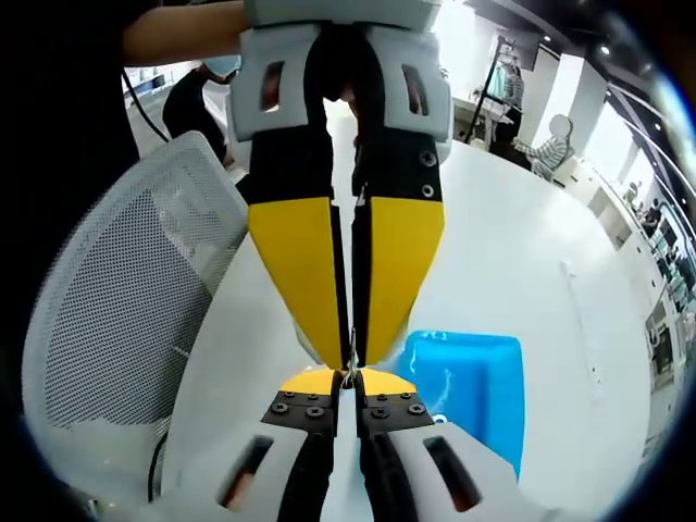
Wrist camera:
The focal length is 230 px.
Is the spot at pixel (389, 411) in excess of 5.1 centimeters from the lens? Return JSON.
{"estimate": true}
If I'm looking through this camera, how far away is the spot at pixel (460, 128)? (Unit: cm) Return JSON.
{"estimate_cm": 200.5}
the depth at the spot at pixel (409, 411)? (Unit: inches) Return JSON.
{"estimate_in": 2.7}
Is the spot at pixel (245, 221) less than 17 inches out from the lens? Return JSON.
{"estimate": true}
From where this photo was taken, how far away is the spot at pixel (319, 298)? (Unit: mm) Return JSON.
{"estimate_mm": 57}
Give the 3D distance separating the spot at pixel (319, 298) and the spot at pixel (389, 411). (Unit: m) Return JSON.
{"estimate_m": 0.052}
